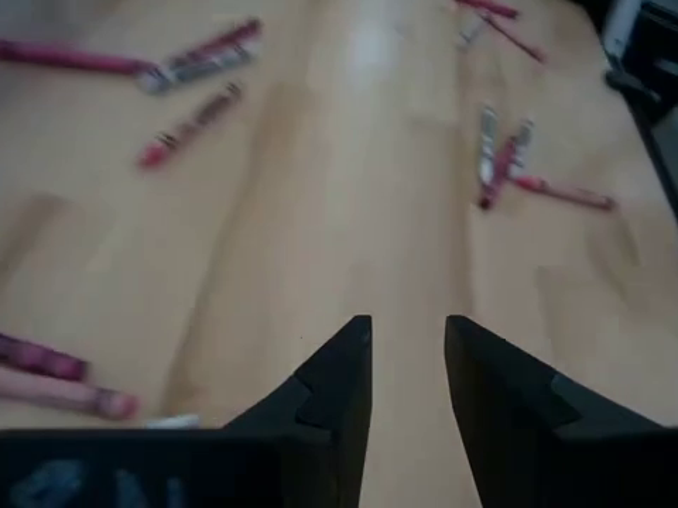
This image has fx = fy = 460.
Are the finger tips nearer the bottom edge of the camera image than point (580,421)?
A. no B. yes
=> A. no
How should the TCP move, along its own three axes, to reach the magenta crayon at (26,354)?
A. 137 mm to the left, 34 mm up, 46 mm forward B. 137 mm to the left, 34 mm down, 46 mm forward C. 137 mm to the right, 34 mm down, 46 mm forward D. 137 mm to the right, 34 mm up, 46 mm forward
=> B. 137 mm to the left, 34 mm down, 46 mm forward
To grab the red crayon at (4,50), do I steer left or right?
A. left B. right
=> A. left
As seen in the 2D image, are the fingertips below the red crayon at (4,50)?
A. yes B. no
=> A. yes
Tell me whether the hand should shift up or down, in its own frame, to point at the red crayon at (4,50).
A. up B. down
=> A. up
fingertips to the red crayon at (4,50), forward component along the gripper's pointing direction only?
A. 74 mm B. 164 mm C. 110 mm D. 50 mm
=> B. 164 mm
